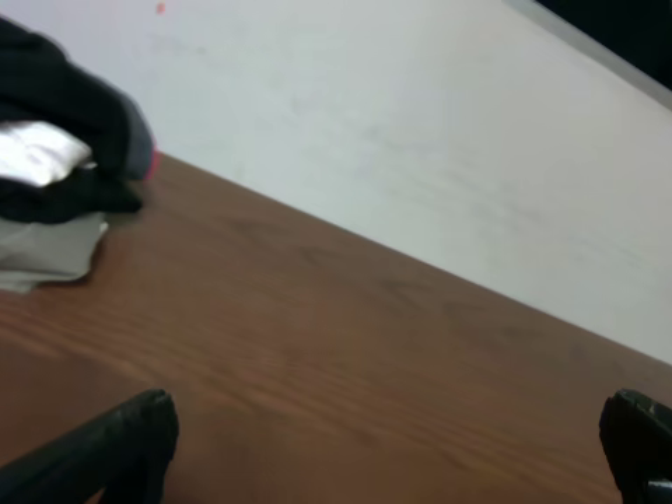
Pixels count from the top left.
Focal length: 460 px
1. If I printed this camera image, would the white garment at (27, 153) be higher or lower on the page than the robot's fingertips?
Higher.
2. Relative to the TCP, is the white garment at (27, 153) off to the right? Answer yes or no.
No.
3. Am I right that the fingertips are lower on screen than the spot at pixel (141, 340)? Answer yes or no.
Yes.
